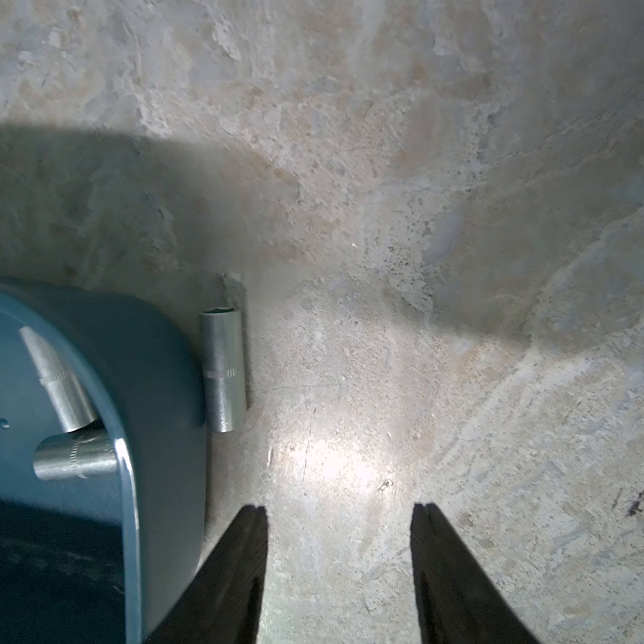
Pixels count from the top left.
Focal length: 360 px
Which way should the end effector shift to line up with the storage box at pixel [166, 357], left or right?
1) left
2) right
1) left

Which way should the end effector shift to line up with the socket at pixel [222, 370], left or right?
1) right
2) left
2) left

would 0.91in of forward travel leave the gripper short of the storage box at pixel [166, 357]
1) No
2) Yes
2) Yes

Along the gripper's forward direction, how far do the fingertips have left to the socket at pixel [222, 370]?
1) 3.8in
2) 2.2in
2) 2.2in

